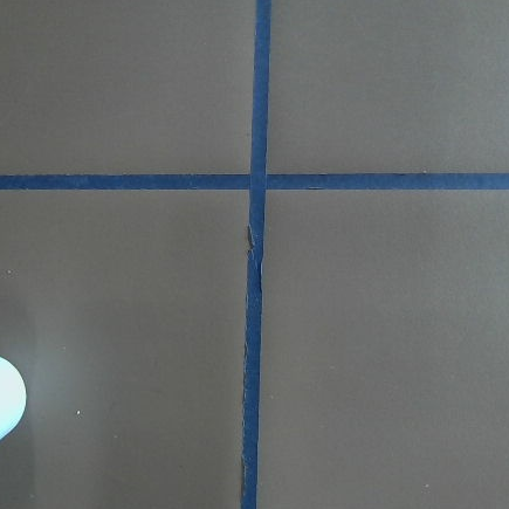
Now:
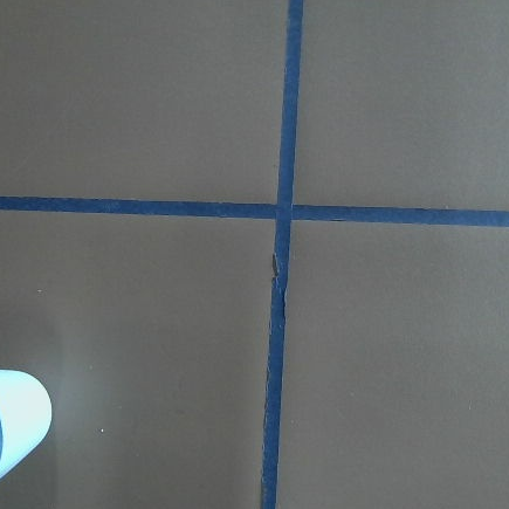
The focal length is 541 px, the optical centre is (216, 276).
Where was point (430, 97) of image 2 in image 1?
[405, 58]
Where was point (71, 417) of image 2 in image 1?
[46, 399]
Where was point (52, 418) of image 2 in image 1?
[26, 401]
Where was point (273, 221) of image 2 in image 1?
[246, 192]
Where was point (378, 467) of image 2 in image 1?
[360, 440]
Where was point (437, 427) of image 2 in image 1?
[419, 398]
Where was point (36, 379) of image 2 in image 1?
[9, 362]
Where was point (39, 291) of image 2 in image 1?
[9, 272]
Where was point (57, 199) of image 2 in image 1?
[25, 176]
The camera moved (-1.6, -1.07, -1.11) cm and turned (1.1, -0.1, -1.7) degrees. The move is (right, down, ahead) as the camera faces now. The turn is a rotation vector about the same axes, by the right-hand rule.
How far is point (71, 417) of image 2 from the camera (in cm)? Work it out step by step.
Same point in image 1: (46, 399)
Lens distortion: small
Without the rotation = (46, 399) rotated by (-1.1, 0.1, 1.7) degrees = (43, 405)
Parallax in x = 43 - 71 = -28 px
Pixels from centre = 43 - 216 = -173 px
Depth = (focal length * move right - pixels from centre * move ahead) / parallax = (541 * (-1.6) - (-173) * (-1.11)) / (-28) = (-865.6 - 192.03) / (-28) = -1057.63 / (-28) = 37.8 cm
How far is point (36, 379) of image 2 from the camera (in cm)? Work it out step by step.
Same point in image 1: (9, 362)
Lens distortion: small
Without the rotation = (9, 362) rotated by (-1.1, 0.1, 1.7) degrees = (7, 366)
Parallax in x = 7 - 36 = -29 px
Pixels from centre = 7 - 216 = -209 px
Depth = (focal length * move right - pixels from centre * move ahead) / parallax = (541 * (-1.6) - (-209) * (-1.11)) / (-29) = (-865.6 - 231.99) / (-29) = -1097.59 / (-29) = 37.8 cm
